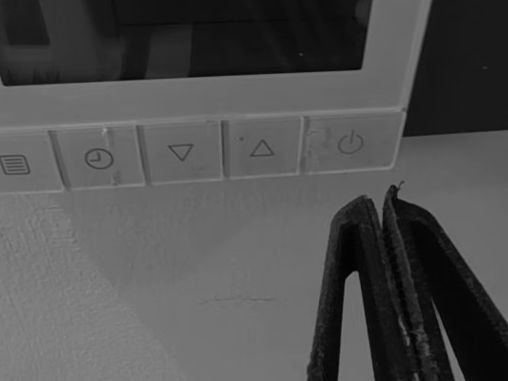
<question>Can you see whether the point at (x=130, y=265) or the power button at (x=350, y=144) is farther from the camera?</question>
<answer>The point at (x=130, y=265).</answer>
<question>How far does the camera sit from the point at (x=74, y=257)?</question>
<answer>162 millimeters.</answer>
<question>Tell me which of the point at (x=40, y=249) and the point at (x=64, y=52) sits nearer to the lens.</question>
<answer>The point at (x=64, y=52).</answer>
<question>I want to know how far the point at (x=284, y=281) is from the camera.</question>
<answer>178 millimeters.</answer>
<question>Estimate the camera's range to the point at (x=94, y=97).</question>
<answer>115 millimeters.</answer>
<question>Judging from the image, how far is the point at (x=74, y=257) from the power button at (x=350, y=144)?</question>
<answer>79 millimeters.</answer>
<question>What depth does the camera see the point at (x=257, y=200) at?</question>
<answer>158 millimeters.</answer>
